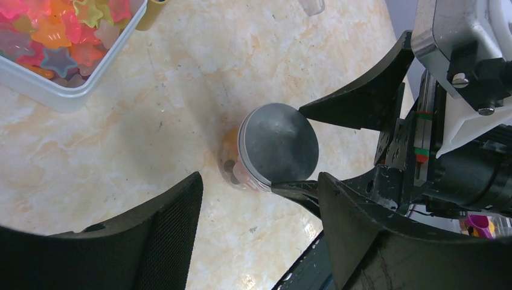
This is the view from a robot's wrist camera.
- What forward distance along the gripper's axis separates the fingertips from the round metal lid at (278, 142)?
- 8.0 centimeters
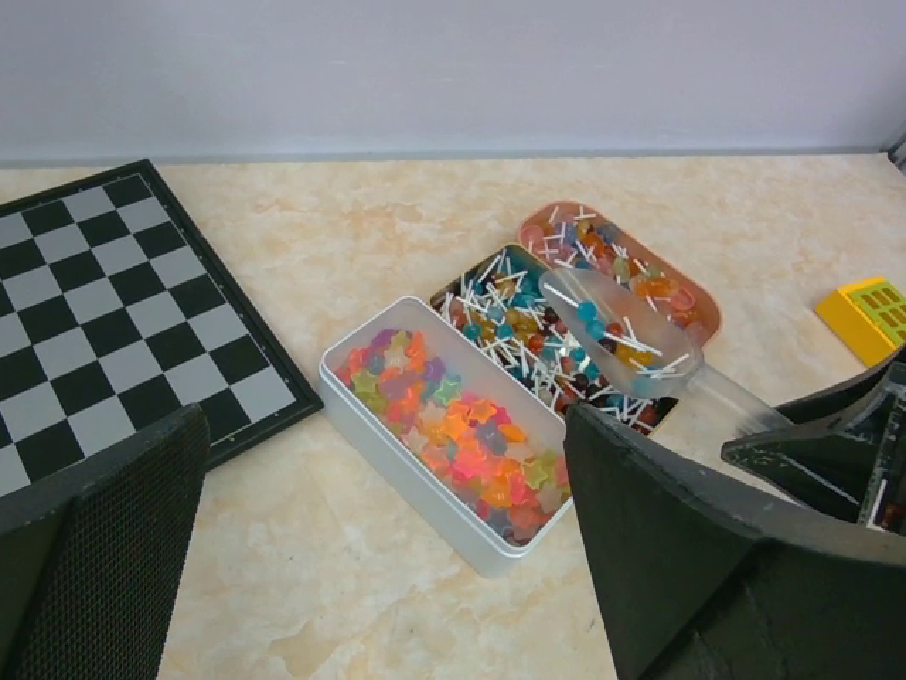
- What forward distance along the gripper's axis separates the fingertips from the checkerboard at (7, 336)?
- 21.5 centimeters
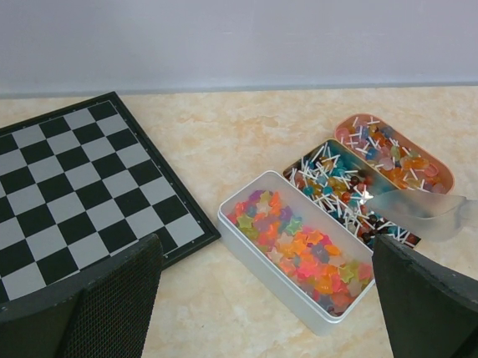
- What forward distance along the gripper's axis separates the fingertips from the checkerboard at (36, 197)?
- 20.9 centimeters
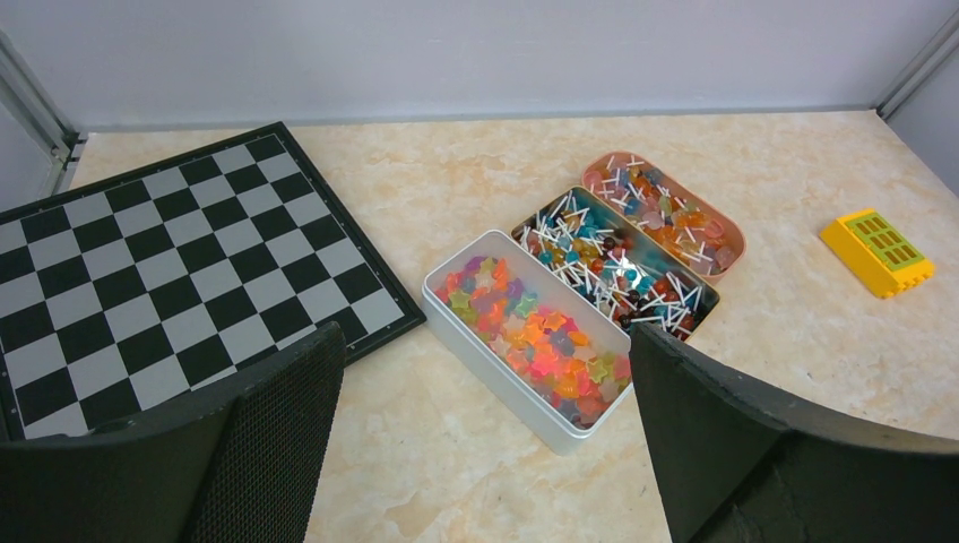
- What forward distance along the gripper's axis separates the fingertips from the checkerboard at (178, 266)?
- 21.3 centimeters
